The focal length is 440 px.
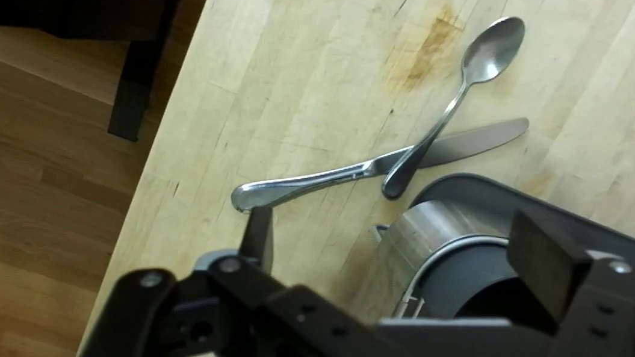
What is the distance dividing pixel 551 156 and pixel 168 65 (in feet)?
3.348

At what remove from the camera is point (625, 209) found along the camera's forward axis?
399 millimetres

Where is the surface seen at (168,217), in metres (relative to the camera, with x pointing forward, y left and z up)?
(0.357, 0.122, -0.032)

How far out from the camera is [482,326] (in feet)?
0.316

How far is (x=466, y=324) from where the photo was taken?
0.319 ft

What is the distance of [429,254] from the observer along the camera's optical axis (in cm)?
26.1

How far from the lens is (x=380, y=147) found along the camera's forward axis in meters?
0.359

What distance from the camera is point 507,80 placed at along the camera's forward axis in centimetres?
35.5

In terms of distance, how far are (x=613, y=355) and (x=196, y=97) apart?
306 millimetres

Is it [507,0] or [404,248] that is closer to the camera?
[404,248]

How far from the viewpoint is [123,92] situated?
3.699ft

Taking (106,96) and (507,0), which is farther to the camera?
(106,96)

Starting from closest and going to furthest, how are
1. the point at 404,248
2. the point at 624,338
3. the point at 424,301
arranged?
the point at 624,338, the point at 424,301, the point at 404,248

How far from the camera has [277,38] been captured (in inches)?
12.85

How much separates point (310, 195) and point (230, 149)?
75mm

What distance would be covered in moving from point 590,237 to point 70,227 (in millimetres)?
1321

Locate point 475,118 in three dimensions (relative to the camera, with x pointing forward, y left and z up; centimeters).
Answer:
(36.1, -12.8, 4.9)

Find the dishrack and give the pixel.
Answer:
[429, 222]
